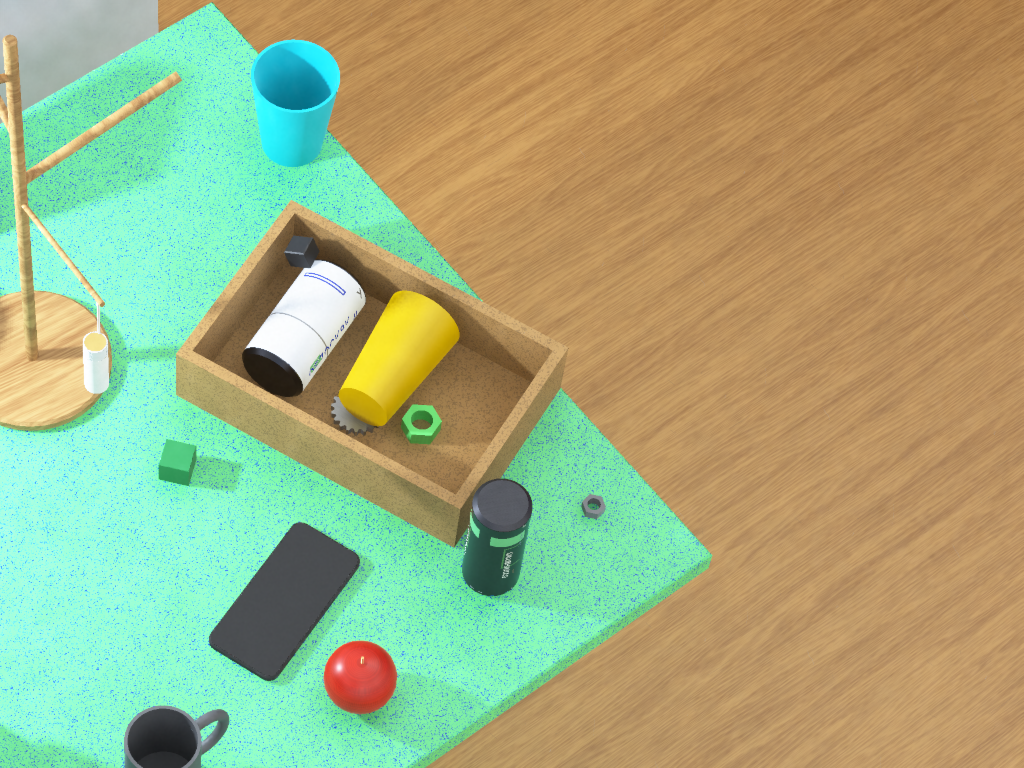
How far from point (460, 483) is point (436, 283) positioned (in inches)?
7.40

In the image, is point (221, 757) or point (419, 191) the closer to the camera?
point (221, 757)

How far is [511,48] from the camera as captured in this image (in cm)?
432.0

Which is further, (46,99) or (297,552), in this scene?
(46,99)

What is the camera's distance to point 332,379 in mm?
3134

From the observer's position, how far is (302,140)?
3205 millimetres

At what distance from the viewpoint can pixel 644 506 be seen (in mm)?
3099

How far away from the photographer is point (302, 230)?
315.6 cm

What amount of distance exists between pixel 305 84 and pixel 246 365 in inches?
12.15

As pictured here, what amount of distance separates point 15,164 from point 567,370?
4.467ft

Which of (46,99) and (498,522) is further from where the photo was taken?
(46,99)

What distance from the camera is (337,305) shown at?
10.192 feet

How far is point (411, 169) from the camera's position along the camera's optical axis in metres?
4.212

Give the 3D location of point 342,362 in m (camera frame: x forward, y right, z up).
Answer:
(3.144, -0.159, 0.020)

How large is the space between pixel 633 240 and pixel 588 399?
0.240 m

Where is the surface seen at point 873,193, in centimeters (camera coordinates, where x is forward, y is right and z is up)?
(425.5, 45.9, 24.2)

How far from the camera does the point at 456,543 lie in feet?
10.036

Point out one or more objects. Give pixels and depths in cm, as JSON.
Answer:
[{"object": "nut", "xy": [424, 415], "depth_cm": 311.4}, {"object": "can", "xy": [304, 328], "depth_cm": 308.4}]
